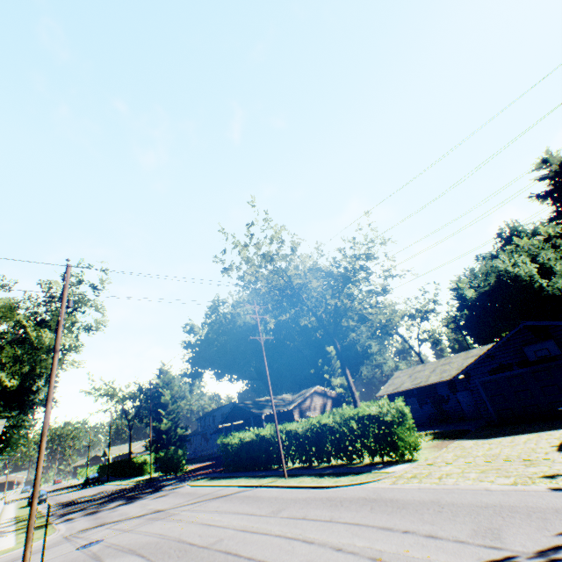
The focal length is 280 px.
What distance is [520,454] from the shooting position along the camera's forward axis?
38.2ft

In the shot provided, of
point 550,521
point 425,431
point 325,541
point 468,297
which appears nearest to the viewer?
point 550,521

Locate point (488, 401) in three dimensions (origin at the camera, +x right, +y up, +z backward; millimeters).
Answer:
(14712, -8553, -19906)

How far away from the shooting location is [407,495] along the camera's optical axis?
32.4ft

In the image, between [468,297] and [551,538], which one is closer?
[551,538]

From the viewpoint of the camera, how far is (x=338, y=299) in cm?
3762

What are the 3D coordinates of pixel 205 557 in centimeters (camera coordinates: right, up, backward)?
(-235, -853, -868)

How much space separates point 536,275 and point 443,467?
149ft

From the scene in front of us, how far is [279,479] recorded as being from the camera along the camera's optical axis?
1711 cm

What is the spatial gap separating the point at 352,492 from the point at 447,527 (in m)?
5.41

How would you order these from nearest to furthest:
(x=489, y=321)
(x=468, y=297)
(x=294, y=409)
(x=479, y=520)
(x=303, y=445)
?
(x=479, y=520), (x=303, y=445), (x=294, y=409), (x=489, y=321), (x=468, y=297)

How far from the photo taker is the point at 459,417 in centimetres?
2531

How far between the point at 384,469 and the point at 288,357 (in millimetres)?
46472

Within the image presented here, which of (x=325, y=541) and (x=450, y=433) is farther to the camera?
(x=450, y=433)

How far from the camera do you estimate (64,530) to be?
56.6 feet

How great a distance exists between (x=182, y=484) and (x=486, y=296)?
5483 centimetres

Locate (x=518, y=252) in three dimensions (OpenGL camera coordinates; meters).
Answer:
(40.65, 4.88, -48.09)

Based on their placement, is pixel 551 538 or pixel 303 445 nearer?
pixel 551 538

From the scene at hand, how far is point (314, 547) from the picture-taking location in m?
7.66

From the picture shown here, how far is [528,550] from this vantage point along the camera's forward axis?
5.52 metres

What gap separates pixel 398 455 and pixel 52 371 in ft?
54.5

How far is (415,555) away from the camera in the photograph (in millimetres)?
6227

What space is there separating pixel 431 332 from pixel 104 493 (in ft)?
175
